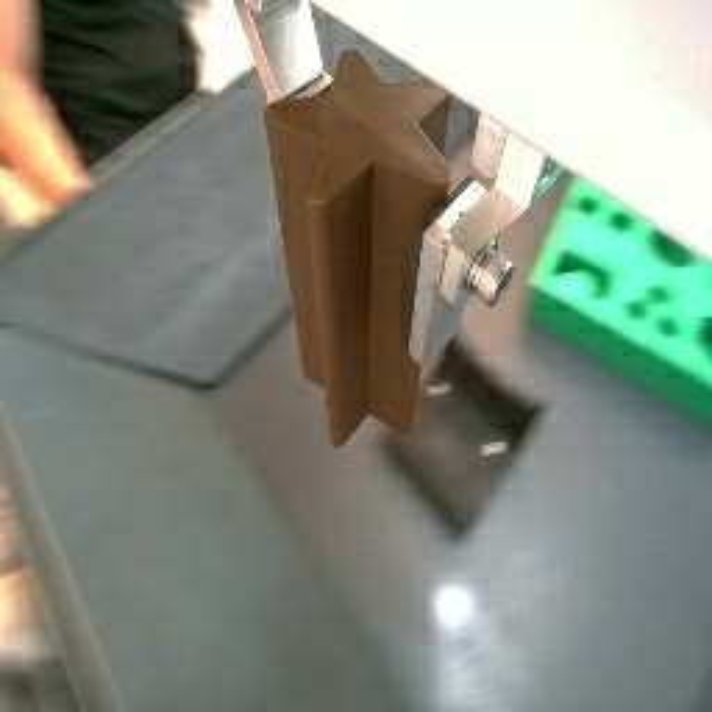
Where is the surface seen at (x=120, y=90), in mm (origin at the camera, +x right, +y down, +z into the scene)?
(-404, -355, 765)

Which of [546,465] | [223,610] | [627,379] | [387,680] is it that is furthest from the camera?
[627,379]

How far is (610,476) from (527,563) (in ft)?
0.383

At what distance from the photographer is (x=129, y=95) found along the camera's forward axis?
773mm

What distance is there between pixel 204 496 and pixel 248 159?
30.6 centimetres

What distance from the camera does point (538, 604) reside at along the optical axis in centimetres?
40.5

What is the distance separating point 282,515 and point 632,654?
337 mm

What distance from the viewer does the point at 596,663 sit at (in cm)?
38.3

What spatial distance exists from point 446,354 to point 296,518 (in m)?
0.212

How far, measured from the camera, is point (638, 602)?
40.0 cm

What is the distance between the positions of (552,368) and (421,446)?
176 millimetres

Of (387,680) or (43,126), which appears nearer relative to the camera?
(387,680)

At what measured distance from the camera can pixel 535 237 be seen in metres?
0.582

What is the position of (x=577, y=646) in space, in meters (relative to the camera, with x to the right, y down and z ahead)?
(0.208, 0.198, 0.390)

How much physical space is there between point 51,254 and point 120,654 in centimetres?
31.9

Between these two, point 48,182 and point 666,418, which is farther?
point 48,182

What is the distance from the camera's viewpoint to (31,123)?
656 millimetres

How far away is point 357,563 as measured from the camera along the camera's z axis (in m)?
0.433

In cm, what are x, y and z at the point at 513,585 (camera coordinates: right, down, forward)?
(15.9, 16.6, 41.4)

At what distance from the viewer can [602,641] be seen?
0.390 metres

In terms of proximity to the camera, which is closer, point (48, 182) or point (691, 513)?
point (691, 513)

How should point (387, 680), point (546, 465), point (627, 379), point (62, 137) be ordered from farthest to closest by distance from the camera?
point (62, 137) > point (627, 379) > point (546, 465) > point (387, 680)

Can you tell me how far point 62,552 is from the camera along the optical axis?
313 millimetres
